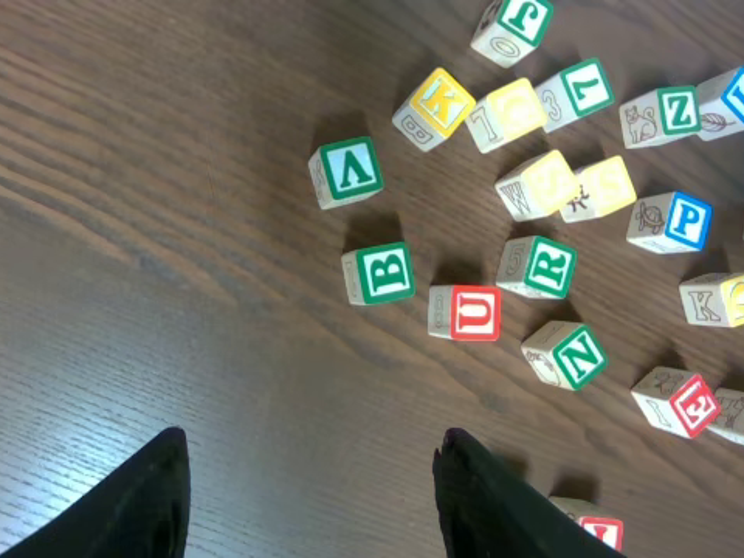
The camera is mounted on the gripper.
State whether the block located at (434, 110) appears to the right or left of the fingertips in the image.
right
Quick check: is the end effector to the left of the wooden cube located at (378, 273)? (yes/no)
Yes
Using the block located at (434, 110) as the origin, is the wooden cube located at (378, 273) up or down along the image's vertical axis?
down
